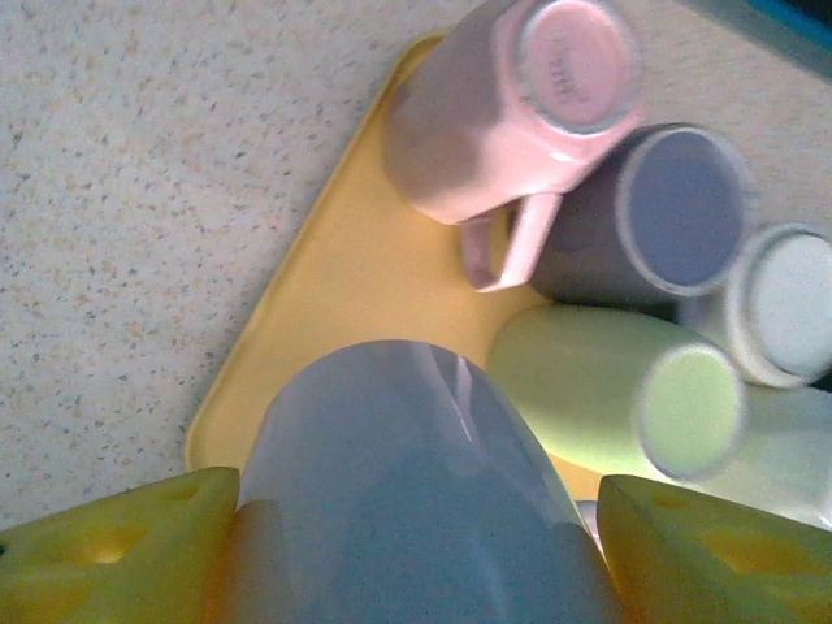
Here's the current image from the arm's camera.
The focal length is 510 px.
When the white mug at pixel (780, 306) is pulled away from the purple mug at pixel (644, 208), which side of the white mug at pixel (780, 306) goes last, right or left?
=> left
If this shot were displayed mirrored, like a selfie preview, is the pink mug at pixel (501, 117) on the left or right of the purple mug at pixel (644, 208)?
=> right
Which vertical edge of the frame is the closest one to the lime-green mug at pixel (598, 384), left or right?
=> right
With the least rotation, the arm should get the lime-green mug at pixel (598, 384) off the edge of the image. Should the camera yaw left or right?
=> left
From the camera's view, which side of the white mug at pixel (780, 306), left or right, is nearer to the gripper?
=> left
